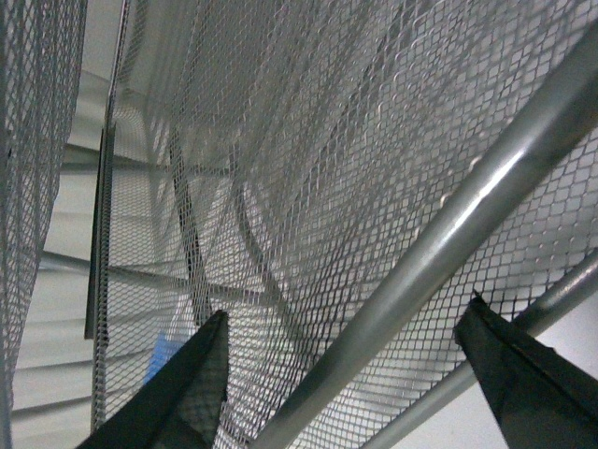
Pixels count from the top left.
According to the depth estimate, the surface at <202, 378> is 8.5 centimeters from the camera.
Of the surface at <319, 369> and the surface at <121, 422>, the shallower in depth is the surface at <121, 422>.
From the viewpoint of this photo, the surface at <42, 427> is 64.5 centimeters away.
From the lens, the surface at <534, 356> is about 7.5 centimeters away.
